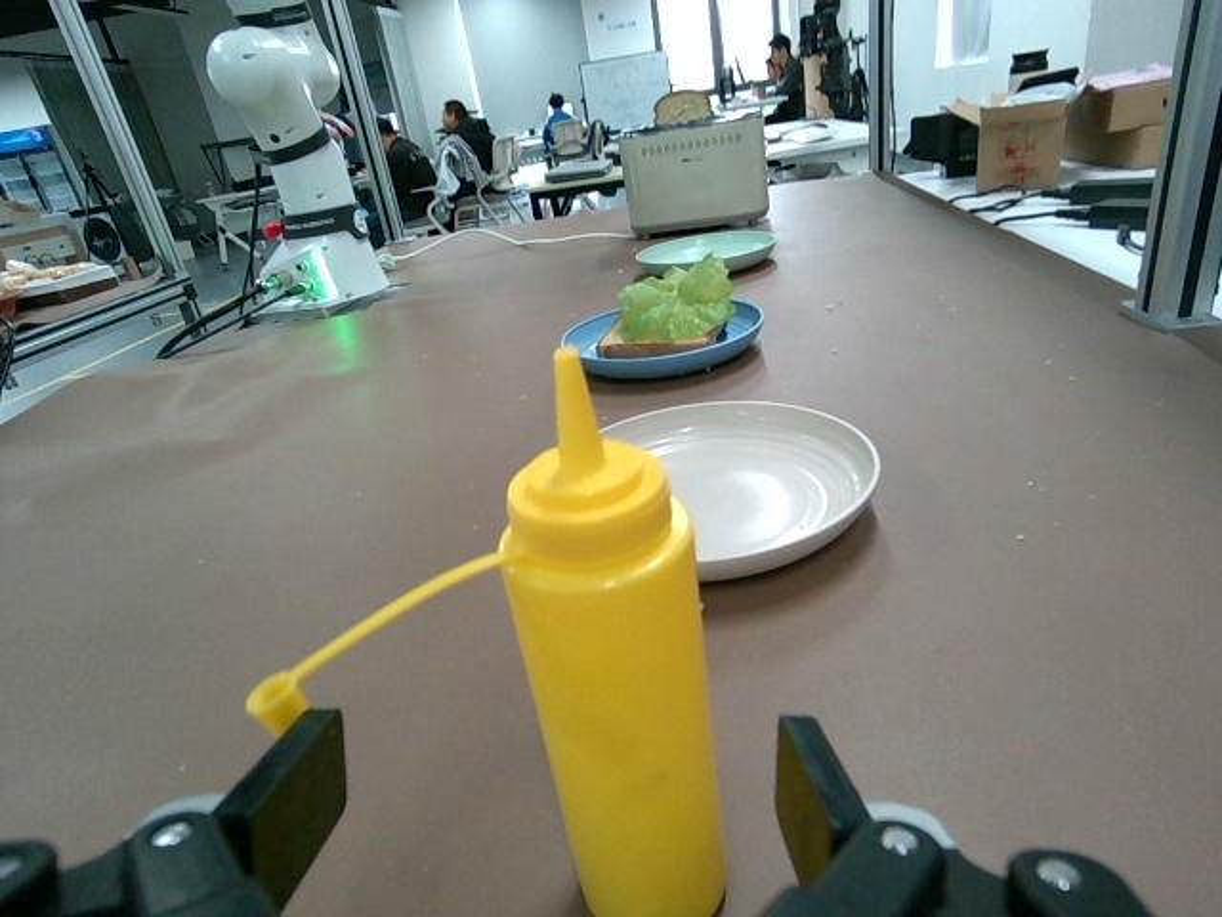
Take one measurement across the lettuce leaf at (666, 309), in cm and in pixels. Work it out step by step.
Physical span ~ 11.3 cm
Endpoints: (622, 326), (731, 285)
Span in the image = sqrt((731 - 622)**2 + (326 - 285)**2) = 116 px
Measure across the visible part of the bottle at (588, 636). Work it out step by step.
Physical span ~ 4.5 cm
Endpoints: (519, 643), (701, 625)
Span in the image = sqrt((701 - 519)**2 + (643 - 625)**2) = 183 px
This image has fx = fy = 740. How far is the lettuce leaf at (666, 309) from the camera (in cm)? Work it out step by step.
Depth = focal length * physical span / span in the image = 740 * 11.3 / 116 = 72.1 cm
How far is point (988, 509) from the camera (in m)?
0.401
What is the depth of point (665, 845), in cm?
20.0
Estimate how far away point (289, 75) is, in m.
1.029
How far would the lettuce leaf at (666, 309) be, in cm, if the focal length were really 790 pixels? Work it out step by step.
Depth = focal length * physical span / span in the image = 790 * 11.3 / 116 = 77.0 cm
